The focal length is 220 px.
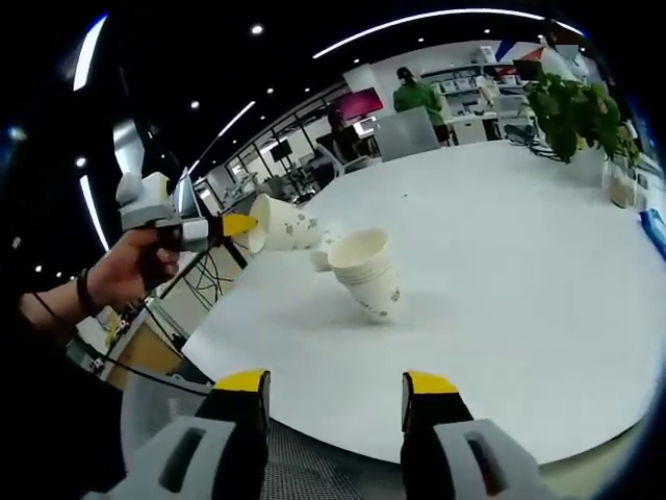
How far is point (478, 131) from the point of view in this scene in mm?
1785

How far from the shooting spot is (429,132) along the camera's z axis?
1.210 metres

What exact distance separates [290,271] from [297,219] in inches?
10.94

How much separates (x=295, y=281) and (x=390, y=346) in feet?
0.926

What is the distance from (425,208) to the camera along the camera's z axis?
480 millimetres

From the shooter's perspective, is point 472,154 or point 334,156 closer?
point 472,154

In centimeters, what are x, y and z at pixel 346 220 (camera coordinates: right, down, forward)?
(3.3, -12.8, 62.7)

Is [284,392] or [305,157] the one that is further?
[305,157]

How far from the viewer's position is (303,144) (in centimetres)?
457.1

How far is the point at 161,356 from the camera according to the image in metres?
1.245

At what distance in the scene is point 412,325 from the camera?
0.844ft

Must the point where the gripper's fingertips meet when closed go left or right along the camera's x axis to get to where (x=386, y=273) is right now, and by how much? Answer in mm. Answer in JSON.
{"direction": "right", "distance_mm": 45}

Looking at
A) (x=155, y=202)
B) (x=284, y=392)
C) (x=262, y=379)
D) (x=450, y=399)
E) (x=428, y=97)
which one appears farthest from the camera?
(x=428, y=97)

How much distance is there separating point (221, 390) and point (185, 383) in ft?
0.936

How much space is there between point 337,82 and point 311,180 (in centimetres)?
233.9

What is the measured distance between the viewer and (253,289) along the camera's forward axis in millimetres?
542

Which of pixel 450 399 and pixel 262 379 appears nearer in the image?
pixel 450 399

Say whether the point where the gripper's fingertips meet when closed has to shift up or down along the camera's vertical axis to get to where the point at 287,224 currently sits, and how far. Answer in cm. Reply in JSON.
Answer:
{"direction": "up", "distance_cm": 10.2}

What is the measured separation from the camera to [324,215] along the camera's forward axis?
2.485ft

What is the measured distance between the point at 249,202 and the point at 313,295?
5.007m

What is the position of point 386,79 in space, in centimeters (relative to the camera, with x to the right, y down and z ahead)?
(98.8, -352.0, 296.8)

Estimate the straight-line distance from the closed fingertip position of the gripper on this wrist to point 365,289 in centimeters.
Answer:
11.7

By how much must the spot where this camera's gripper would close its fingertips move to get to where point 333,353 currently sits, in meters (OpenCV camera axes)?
(-0.013, 0.064, 0.149)

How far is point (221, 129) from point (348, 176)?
4252 millimetres

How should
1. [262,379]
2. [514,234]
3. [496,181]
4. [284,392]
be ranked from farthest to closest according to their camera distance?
[496,181] > [514,234] > [284,392] > [262,379]

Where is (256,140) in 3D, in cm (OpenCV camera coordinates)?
(-191.8, -305.8, 450.6)

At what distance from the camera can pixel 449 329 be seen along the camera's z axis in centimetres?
22.6
